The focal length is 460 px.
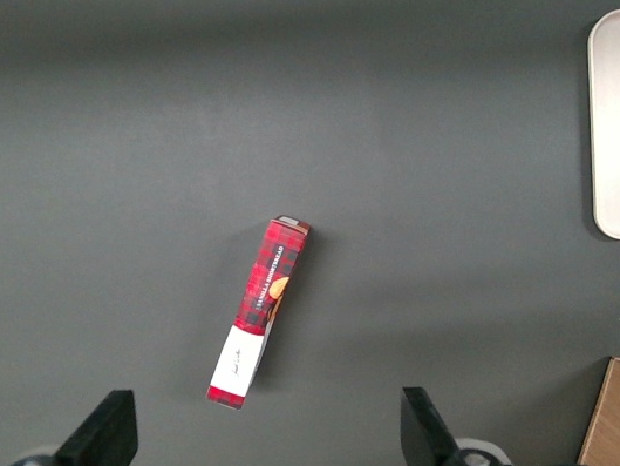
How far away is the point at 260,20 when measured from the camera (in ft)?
1.758

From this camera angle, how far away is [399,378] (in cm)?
58.9

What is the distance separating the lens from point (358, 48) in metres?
0.538

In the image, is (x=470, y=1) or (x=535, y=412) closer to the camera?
(x=470, y=1)

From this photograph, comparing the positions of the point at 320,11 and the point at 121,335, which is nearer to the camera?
the point at 320,11

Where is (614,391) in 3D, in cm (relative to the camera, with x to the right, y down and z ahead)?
(36.5, 19.0, 54.6)

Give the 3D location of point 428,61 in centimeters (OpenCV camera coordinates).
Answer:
(13.8, -19.9, 53.8)

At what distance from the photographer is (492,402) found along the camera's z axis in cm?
57.6

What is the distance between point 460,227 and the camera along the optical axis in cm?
55.5

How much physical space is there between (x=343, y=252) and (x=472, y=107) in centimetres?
22.9

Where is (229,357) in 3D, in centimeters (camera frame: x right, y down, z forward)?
(-8.8, 13.5, 48.7)

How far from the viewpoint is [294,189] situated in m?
0.552

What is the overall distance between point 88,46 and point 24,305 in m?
0.332

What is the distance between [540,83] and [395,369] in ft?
1.260

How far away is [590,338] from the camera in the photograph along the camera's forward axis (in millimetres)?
568

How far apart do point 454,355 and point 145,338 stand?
1.284ft

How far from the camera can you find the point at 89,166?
0.553 meters

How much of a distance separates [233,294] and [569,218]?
419mm

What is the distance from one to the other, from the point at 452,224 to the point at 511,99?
0.529ft

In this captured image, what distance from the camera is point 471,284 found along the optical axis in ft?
1.840

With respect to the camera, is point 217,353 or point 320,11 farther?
point 217,353
